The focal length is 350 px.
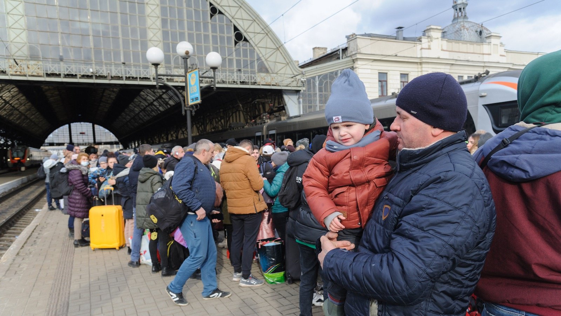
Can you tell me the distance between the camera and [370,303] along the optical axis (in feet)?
5.27

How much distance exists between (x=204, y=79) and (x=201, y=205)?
739 inches

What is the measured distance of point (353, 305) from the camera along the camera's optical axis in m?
1.68

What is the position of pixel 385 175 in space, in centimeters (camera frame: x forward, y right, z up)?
(195, 59, -10)

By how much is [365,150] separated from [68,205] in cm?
773

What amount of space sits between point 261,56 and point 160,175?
63.7ft

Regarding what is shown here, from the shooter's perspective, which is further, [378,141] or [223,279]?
[223,279]

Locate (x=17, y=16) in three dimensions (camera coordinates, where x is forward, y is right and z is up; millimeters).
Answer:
(20250, -15274, 8202)

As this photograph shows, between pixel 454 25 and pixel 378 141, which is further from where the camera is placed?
pixel 454 25

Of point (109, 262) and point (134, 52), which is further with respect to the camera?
point (134, 52)

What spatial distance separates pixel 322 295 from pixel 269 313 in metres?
0.71

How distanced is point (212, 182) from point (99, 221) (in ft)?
12.6

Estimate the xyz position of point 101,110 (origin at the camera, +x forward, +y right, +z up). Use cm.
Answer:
(5378, -2758, 733)

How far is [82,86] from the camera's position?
802 inches

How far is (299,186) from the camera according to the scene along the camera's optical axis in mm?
4191

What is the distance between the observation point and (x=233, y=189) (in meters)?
5.05

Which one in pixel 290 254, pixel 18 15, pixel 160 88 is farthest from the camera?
pixel 160 88

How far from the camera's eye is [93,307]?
4.68m

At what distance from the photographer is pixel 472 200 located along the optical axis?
4.57 ft

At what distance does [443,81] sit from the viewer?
5.07 ft

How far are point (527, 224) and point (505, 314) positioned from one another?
1.37ft

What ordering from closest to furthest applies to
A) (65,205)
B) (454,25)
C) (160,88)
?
(65,205) → (160,88) → (454,25)

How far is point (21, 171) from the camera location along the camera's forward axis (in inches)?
1464
